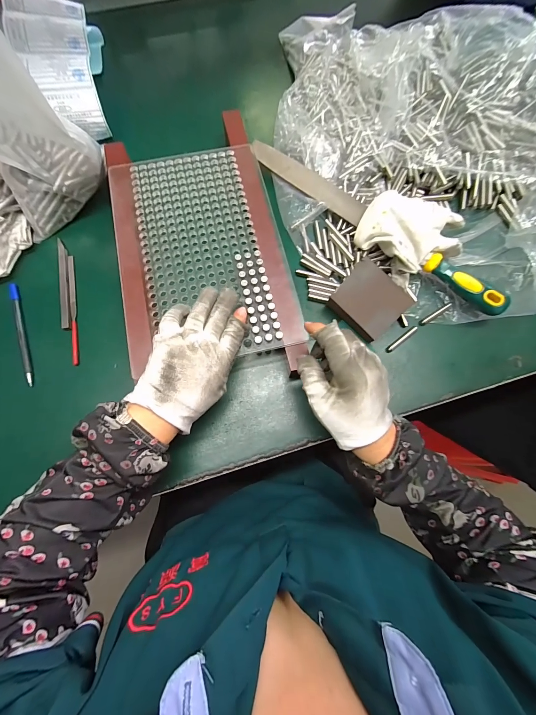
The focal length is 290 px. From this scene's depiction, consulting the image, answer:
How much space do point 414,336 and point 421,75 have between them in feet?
1.429

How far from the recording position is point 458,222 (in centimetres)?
34.2

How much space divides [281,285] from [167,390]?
174 millimetres

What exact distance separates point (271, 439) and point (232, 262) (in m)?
0.215

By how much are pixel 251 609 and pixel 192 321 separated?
233 mm

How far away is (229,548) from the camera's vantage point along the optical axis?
0.251 metres

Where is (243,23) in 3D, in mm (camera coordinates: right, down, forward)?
(-53, -716, 613)

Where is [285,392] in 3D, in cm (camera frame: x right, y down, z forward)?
(2.1, 4.2, 34.7)

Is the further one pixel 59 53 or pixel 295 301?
pixel 59 53

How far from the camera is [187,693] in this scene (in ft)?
0.464

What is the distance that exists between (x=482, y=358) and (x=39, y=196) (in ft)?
1.959

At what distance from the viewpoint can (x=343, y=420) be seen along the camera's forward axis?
0.255 m

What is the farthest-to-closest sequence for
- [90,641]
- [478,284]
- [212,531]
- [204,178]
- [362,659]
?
[204,178], [478,284], [212,531], [90,641], [362,659]

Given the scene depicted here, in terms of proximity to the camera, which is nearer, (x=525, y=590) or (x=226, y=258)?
(x=525, y=590)

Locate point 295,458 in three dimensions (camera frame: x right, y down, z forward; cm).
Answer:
(4.8, 17.2, 48.6)

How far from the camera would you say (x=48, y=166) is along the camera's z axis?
1.155 ft

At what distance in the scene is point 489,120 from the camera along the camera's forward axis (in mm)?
410

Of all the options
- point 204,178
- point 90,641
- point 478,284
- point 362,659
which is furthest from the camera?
point 204,178

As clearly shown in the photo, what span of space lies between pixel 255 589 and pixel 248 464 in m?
0.140

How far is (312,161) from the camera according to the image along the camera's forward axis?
0.407m

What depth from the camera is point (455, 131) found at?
0.428 meters

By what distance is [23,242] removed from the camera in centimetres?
38.3

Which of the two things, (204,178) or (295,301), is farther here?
(204,178)
